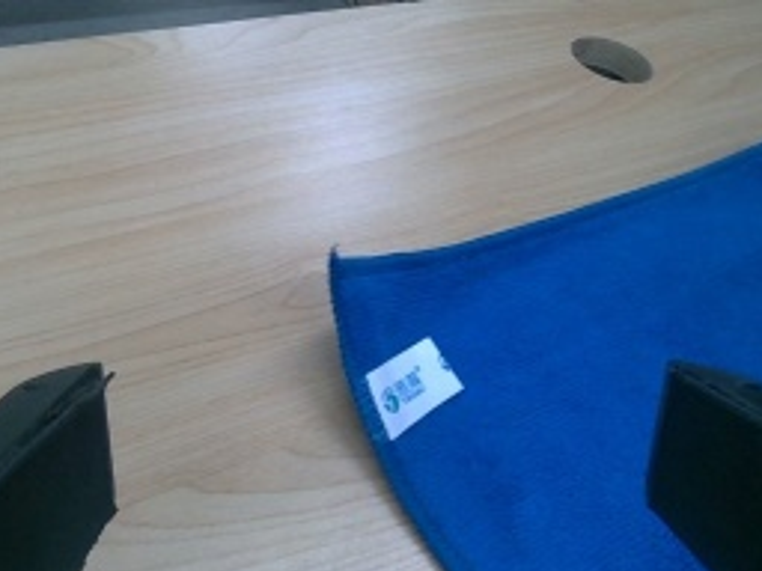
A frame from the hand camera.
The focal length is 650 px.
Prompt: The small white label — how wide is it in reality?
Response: 20 mm

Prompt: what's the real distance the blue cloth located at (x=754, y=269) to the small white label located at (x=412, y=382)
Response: 179 mm

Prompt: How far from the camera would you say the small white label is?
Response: 203 mm

